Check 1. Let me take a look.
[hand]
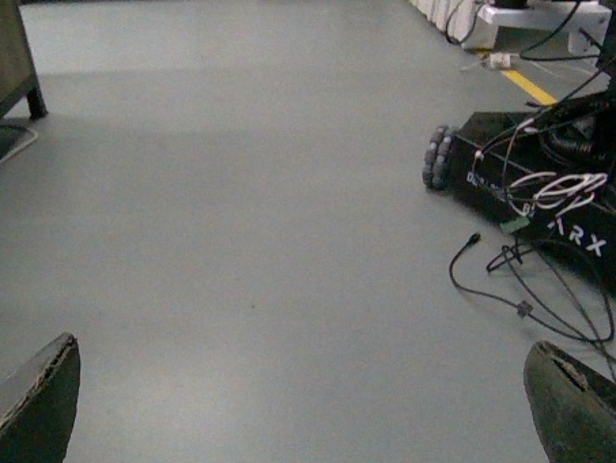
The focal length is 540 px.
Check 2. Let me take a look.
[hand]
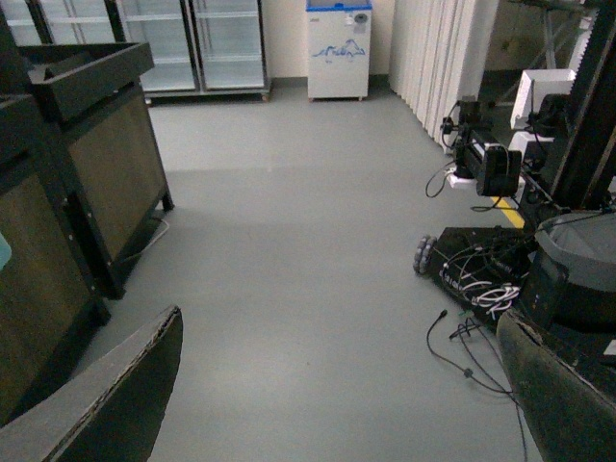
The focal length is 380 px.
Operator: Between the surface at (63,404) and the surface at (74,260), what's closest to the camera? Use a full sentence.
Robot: The surface at (63,404) and the surface at (74,260) differ in depth, and the closer of them is the surface at (63,404).
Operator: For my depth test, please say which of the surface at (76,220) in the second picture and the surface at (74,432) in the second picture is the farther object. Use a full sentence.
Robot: When the surface at (76,220) in the second picture and the surface at (74,432) in the second picture are compared by camera distance, the farther is the surface at (76,220) in the second picture.
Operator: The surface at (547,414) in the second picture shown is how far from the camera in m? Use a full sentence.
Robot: Relative to the camera, the surface at (547,414) in the second picture shown sits at a depth of 0.082m.
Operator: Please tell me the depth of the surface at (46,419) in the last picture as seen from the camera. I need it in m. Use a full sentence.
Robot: In camera coordinates, the surface at (46,419) in the last picture has a depth of 0.063m.
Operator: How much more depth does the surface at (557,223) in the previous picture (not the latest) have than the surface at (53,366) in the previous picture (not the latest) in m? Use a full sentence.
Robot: The surface at (557,223) in the previous picture (not the latest) sits deeper in the scene than the surface at (53,366) in the previous picture (not the latest), by 0.923m.
